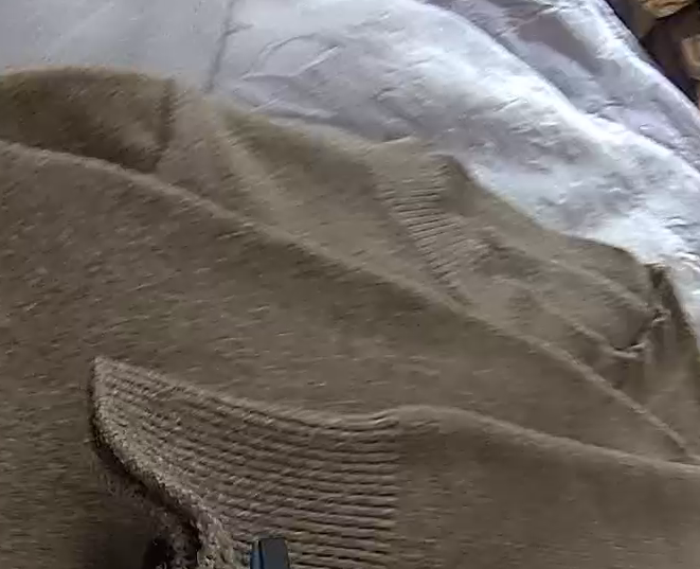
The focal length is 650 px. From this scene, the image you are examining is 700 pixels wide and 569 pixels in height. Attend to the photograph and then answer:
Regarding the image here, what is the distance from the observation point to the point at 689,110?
0.44m

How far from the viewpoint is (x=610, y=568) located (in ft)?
0.59

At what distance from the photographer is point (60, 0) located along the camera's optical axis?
0.20 metres

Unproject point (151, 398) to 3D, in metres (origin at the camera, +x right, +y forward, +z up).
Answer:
(-0.039, 0.124, -0.022)

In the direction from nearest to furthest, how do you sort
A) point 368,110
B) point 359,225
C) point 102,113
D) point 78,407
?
point 78,407, point 102,113, point 359,225, point 368,110

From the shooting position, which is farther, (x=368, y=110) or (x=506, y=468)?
(x=368, y=110)

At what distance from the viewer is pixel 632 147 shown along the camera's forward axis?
0.35 meters

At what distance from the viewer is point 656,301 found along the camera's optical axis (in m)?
0.28

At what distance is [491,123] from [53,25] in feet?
0.60

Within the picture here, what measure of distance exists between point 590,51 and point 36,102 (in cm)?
35.1

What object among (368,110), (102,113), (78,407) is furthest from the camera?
(368,110)

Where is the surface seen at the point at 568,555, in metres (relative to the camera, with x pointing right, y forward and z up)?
(0.067, 0.174, -0.076)

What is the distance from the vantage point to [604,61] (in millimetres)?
397

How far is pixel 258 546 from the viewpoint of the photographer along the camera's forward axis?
10.6 cm

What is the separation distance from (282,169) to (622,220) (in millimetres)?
190

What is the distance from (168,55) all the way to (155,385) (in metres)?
0.13

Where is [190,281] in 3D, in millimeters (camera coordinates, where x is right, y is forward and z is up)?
(-38, 153, 1)

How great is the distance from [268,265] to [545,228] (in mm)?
142

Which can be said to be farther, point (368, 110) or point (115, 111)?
point (368, 110)

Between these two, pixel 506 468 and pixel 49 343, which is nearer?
pixel 49 343

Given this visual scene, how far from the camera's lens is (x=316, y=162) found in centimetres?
20.6

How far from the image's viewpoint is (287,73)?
0.763ft

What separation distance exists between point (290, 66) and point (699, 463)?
23.1cm
